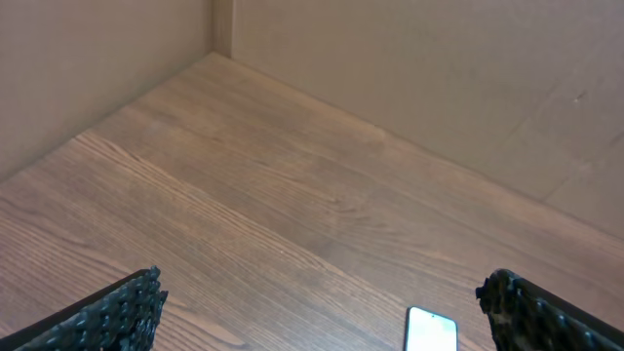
- Give the 3D distance separating the spot at x=73, y=127 and the spot at x=201, y=197. Use cm. Roughly is fine.
- About 28 cm.
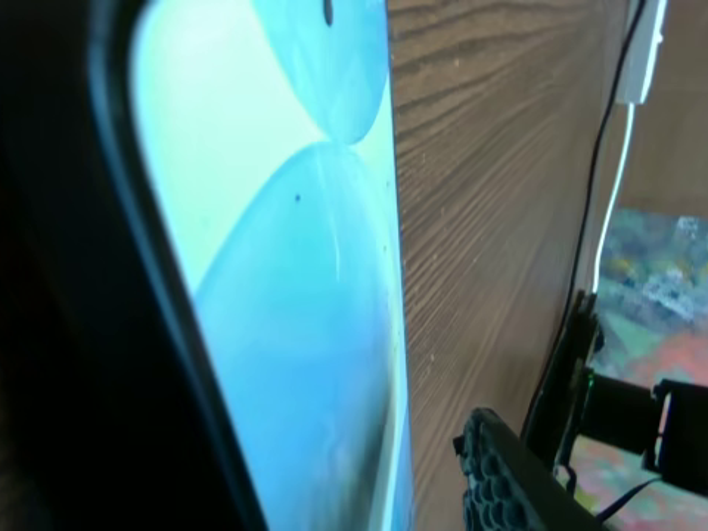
- Give the 3D distance separating the spot at x=404, y=146 and the spot at x=601, y=272. Use cm. Roughly is fine.
- About 105 cm.
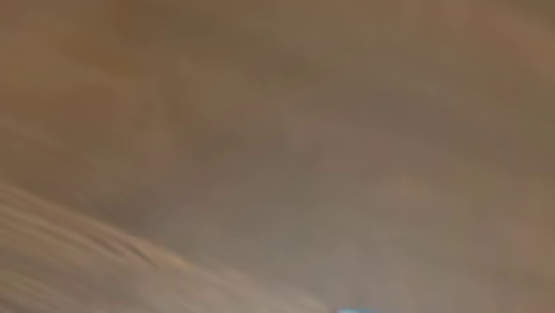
- Give the 3D distance separating the spot at x=13, y=3 and the spot at x=255, y=103. Use cm. Roughly is fine.
- About 21 cm.
